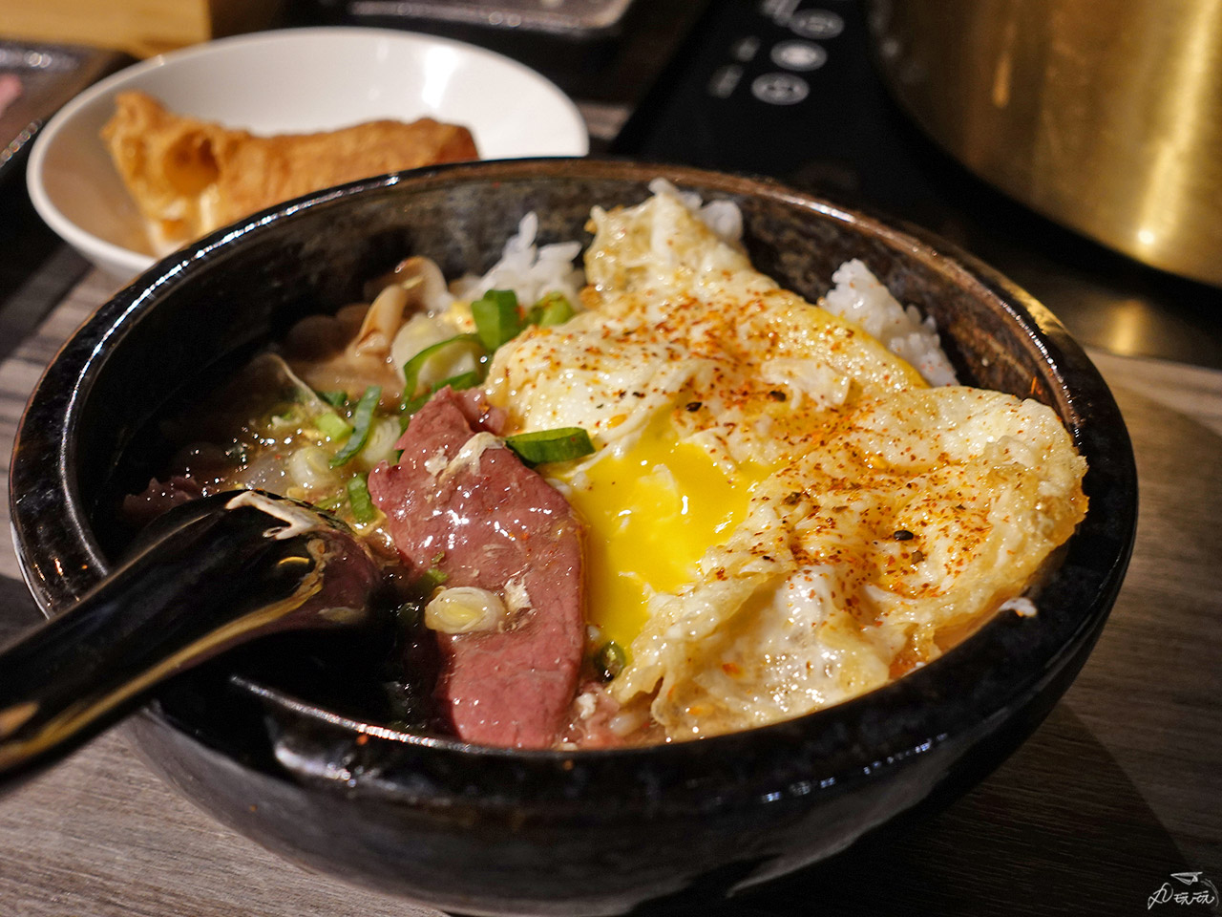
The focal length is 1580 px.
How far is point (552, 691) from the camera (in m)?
0.214
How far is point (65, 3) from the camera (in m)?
0.444
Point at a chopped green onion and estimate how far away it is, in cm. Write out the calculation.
Position in the image: (551, 445)
Opposite edges: (505, 444), (592, 443)
Apparent span = √((592 − 505)² + (444 − 443)²) = 87 px
Actual span ≈ 1.4 cm
Distance = focal length × actual span / apparent span = 1580 × 1.4 / 87 = 25.4 cm
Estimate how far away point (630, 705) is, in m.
0.217
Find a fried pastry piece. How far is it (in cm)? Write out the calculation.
Position in the image: (252, 165)
Opposite edges: (120, 173), (475, 151)
Apparent span = √((475 − 120)² + (173 − 151)²) = 356 px
Actual span ≈ 8.1 cm
Distance = focal length × actual span / apparent span = 1580 × 8.1 / 356 = 35.9 cm
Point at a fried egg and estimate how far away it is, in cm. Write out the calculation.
Position in the image: (775, 481)
Opposite edges: (531, 330), (980, 619)
Apparent span = √((980 − 531)² + (619 − 330)²) = 534 px
Actual span ≈ 8.0 cm
Distance = focal length × actual span / apparent span = 1580 × 8.0 / 534 = 23.7 cm
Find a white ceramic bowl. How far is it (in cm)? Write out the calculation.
Position in the image: (290, 107)
Opposite edges: (31, 160), (549, 82)
Apparent span = √((549 − 31)² + (160 − 82)²) = 524 px
Actual span ≈ 13.8 cm
Distance = focal length × actual span / apparent span = 1580 × 13.8 / 524 = 41.6 cm
